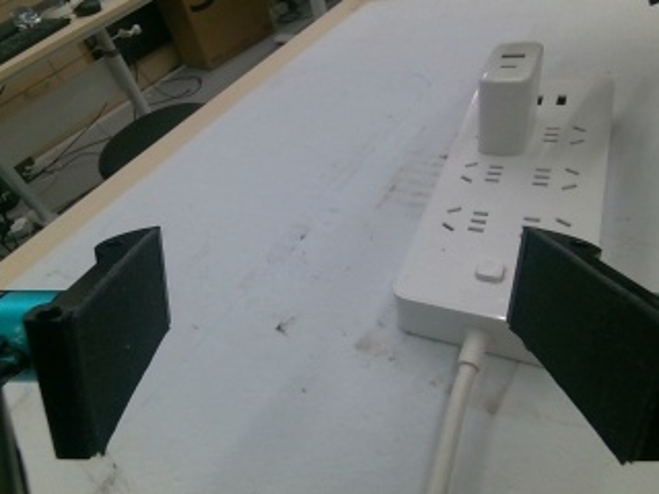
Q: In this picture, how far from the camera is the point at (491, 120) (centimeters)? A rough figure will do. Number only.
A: 27
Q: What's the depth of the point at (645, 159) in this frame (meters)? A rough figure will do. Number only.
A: 0.29
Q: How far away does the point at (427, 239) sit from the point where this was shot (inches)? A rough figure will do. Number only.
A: 10
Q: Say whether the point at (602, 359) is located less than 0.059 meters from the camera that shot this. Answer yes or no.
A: No.
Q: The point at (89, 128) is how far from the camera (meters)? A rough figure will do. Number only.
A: 2.29
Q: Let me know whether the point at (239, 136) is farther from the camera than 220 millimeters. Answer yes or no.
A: Yes.
